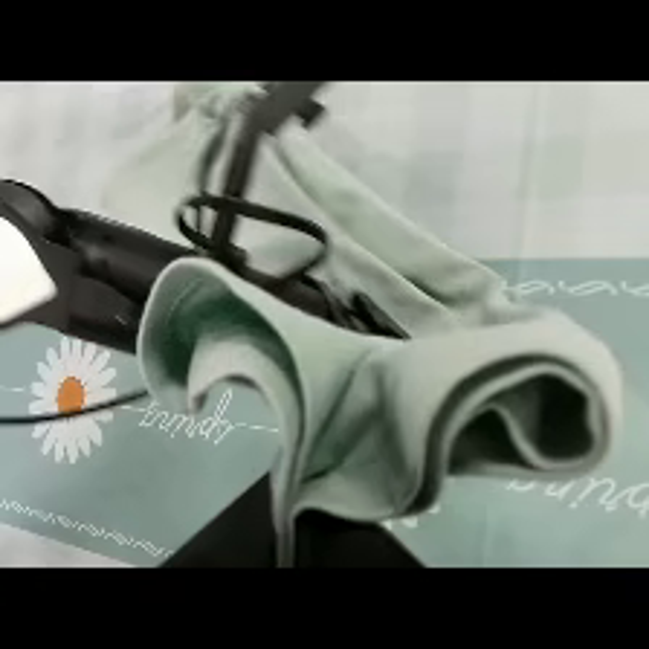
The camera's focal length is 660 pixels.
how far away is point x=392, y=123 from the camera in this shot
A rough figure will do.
49 centimetres

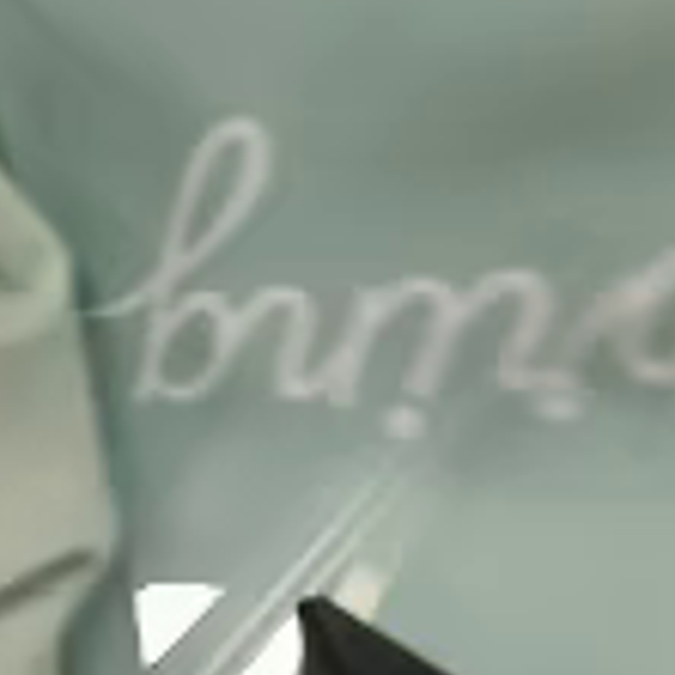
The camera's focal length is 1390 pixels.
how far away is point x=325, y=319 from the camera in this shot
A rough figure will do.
19 centimetres

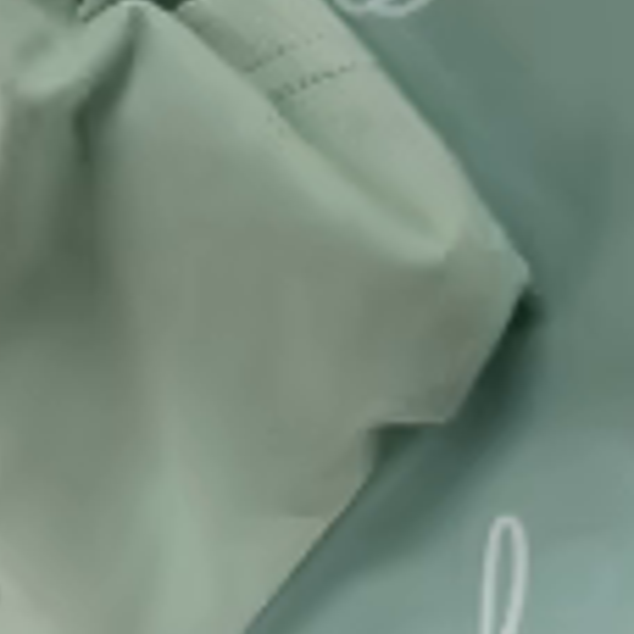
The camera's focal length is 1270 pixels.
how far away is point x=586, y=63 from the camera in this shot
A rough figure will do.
21 centimetres

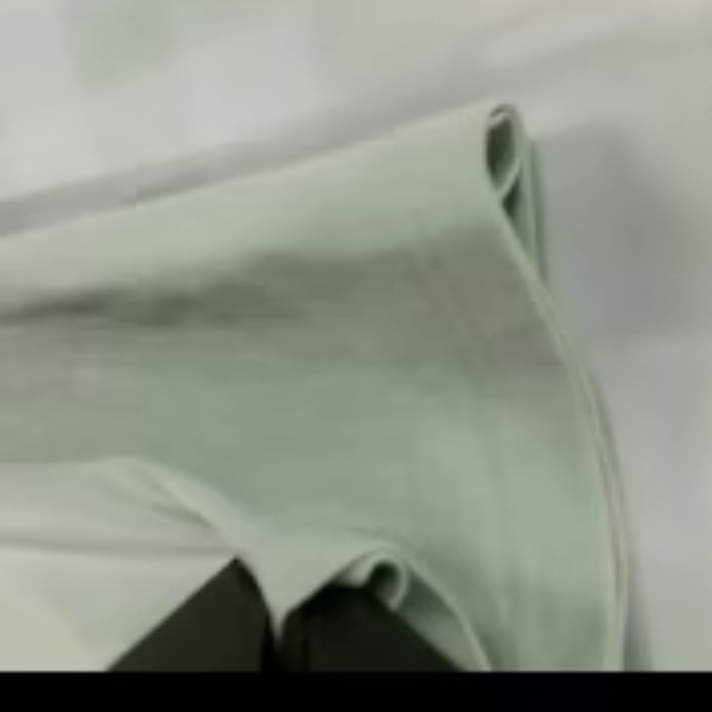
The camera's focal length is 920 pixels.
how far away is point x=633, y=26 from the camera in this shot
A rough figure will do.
17 centimetres

